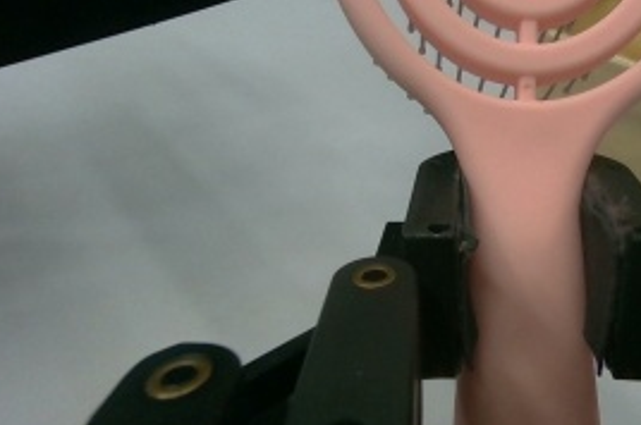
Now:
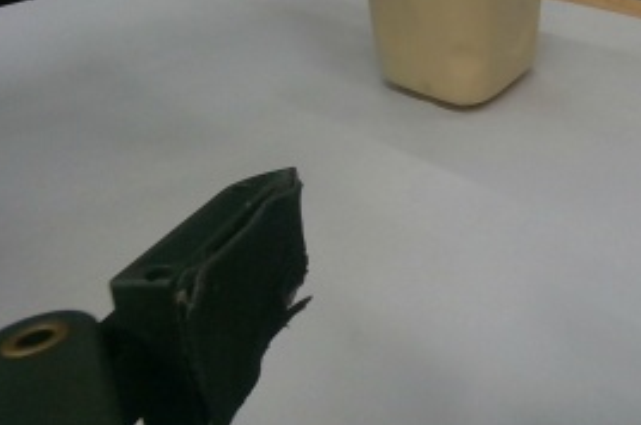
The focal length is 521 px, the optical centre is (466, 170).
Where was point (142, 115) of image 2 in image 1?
[262, 210]
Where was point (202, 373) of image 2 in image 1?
on the gripper
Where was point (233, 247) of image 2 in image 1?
on the gripper
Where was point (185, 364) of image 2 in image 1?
on the gripper
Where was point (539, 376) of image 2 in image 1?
out of view
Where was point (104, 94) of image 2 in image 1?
[223, 171]
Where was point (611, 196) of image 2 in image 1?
out of view
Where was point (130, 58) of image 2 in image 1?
[248, 121]
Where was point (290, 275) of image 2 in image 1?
on the gripper
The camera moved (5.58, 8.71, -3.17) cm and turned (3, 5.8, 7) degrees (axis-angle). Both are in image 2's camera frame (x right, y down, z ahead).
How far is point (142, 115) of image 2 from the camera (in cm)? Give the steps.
Same point in image 1: (262, 210)
Lens distortion: small
With the camera's turn undone = (262, 210) rotated by (-3, -5.8, -7) degrees = (205, 269)
Shift in y = 269 − 115 = 154 px
Pixels from centre = 269 − 170 = 99 px
Depth = (focal length × move down − pixels from centre × move ahead) / shift = (521 × 8.71 − 99 × (-3.17)) / 154 = (4537.91 − (-313.83)) / 154 = 4851.74 / 154 = 31.5 cm
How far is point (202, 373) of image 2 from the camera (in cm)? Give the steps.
Same point in image 1: it moves with the camera, so can't triangulate
Depth ≈ 6.4 cm
